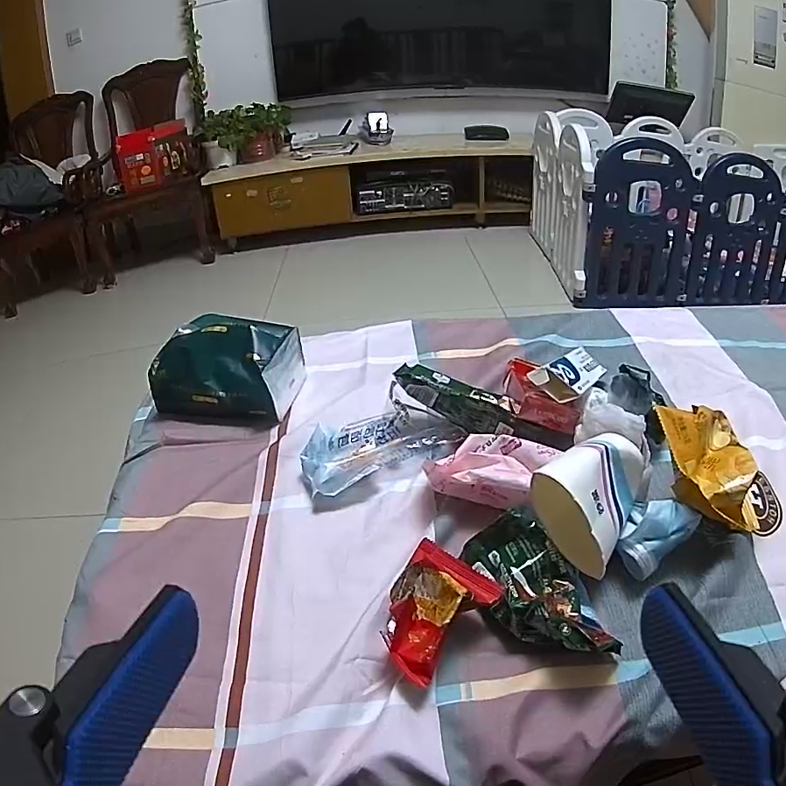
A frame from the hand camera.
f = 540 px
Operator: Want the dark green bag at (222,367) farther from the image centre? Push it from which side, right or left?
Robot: right
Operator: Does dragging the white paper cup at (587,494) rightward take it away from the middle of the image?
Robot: yes
